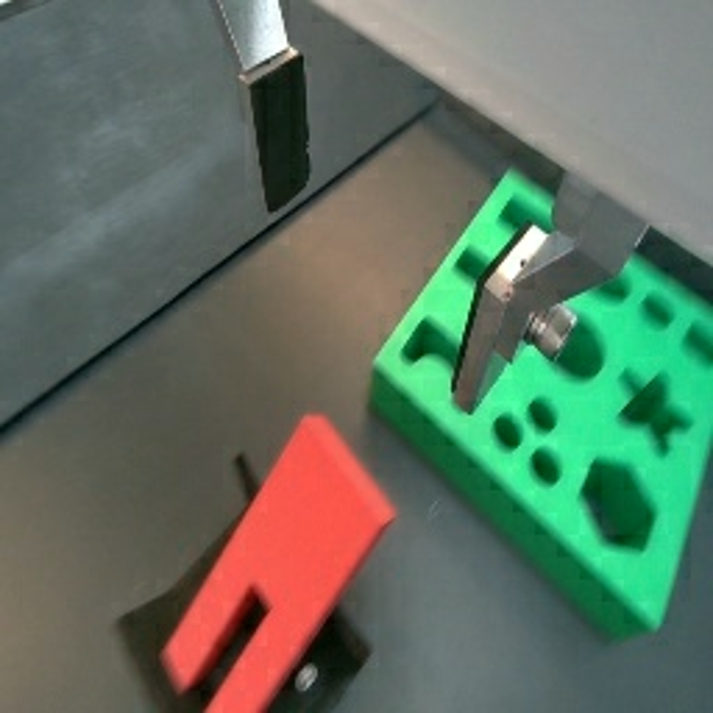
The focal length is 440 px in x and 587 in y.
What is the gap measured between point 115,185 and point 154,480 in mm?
196

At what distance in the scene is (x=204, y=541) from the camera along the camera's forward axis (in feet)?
1.07

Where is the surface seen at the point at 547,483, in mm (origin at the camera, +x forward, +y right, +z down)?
(332, 153, 73)

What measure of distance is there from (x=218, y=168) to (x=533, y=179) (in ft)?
1.16

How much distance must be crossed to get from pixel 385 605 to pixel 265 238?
289 millimetres

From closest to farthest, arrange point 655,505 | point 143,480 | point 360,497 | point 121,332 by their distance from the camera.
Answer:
point 360,497 < point 655,505 < point 143,480 < point 121,332

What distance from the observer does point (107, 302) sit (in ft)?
1.24

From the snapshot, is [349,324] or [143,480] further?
[349,324]

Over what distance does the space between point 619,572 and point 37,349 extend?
0.46 m

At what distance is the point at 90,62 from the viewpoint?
0.37 m

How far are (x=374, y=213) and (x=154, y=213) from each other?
223 millimetres

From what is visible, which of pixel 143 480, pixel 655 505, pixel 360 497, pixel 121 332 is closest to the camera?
pixel 360 497

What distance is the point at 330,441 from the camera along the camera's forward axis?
246 mm

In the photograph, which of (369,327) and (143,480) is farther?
(369,327)

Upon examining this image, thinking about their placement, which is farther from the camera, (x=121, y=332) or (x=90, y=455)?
(x=121, y=332)

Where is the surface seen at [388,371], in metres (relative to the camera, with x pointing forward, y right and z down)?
(0.339, 0.031, 0.009)

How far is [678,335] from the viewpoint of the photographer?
37.1 centimetres

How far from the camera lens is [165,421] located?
364mm

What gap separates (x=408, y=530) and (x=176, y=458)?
0.19 meters

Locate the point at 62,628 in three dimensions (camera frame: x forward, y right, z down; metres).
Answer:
(0.297, -0.197, 0.141)

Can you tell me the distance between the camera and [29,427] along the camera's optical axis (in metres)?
0.35

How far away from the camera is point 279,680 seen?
0.792ft

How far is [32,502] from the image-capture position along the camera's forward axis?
330 mm
